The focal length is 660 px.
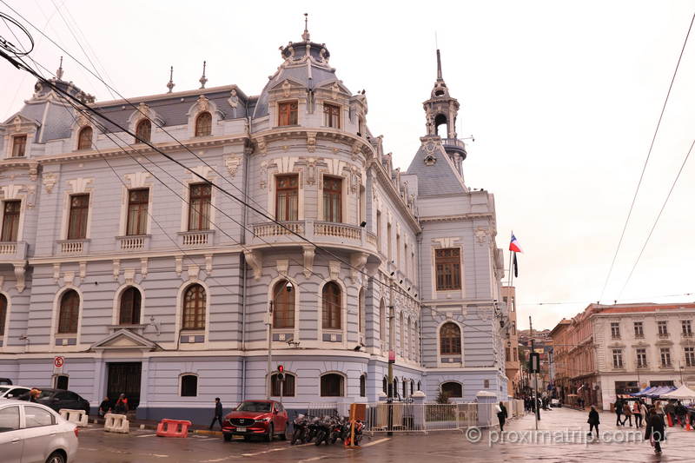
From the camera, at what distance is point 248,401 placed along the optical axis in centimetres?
2564

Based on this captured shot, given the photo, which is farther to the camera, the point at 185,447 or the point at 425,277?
the point at 425,277

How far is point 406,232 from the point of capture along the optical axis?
152 feet

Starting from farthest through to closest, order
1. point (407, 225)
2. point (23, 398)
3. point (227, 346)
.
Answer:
point (407, 225), point (227, 346), point (23, 398)

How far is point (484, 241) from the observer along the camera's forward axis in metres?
49.1

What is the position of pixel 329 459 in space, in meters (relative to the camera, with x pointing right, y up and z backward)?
(-0.51, -6.60, -19.00)

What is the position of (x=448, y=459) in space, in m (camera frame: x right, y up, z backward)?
(2.97, -6.68, -19.30)

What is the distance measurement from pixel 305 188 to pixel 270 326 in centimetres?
694

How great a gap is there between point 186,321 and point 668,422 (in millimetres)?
32970

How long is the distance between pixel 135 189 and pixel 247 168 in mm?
6241

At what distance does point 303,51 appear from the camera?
36.3 metres

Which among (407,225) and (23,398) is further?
(407,225)

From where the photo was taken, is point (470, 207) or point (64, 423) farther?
point (470, 207)

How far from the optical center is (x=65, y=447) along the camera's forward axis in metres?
13.1

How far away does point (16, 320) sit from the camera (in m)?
34.5

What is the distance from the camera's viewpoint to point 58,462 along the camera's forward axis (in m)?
12.9

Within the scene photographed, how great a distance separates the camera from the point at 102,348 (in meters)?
32.2

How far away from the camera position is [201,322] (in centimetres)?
3200

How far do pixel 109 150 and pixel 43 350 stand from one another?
35.3ft

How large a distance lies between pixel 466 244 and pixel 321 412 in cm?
2400

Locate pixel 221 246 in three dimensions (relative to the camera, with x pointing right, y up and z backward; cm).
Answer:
(-613, -72, -3212)

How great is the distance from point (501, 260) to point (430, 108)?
21587 mm

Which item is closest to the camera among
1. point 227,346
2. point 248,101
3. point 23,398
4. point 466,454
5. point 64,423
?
point 64,423
